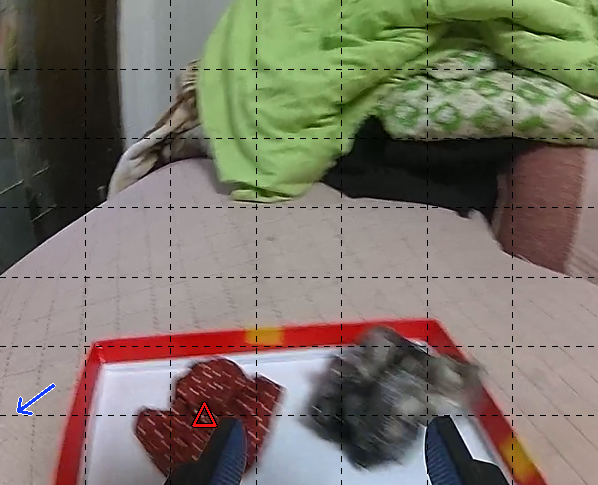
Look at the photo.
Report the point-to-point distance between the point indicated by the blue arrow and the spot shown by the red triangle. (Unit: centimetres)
I'd say 16.0 cm.
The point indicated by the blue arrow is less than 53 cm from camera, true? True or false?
true
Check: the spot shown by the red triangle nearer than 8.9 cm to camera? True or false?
false
